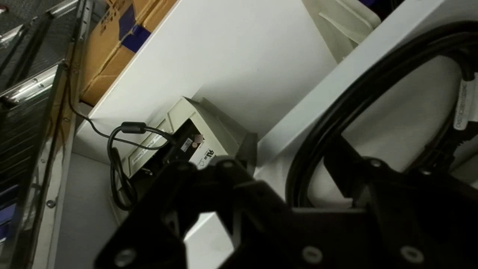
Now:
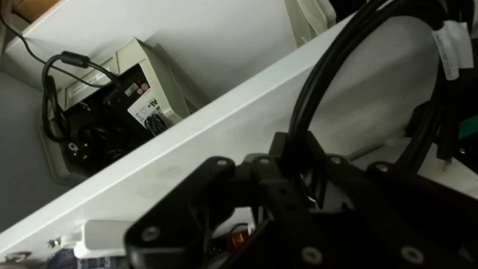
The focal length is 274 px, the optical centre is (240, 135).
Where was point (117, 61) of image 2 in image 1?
[170, 121]
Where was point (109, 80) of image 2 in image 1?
[165, 140]
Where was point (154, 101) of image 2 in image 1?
[210, 152]
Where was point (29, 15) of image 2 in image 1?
[93, 101]
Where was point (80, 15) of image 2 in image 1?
[133, 88]
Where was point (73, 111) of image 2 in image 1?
[137, 177]
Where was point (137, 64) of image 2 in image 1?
[188, 119]
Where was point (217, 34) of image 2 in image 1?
[257, 76]
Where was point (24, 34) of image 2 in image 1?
[89, 116]
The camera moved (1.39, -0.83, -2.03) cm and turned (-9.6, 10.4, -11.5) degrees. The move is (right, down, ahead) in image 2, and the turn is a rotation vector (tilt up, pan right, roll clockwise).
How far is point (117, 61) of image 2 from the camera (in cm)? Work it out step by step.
In image 1: (170, 121)
Lens distortion: small
With the camera's turn undone = (170, 121) rotated by (9.6, -10.4, 11.5) degrees = (121, 51)
Parallax in y = 51 - 61 = -10 px
Pixels from centre = 51 - 135 = -84 px
Depth = (focal length × move down - pixels from centre × move ahead) / parallax = (274 × (-0.83) - (-84) × (-2.03)) / (-10) = (-227.42 - 170.52) / (-10) = -397.94 / (-10) = 39.8 cm
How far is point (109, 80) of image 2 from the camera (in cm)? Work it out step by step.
In image 1: (165, 140)
Lens distortion: small
With the camera's turn undone = (165, 140) rotated by (9.6, -10.4, 11.5) degrees = (112, 71)
Parallax in y = 71 - 80 = -9 px, too small to triangulate
Estimated depth ≈ 39.6 cm
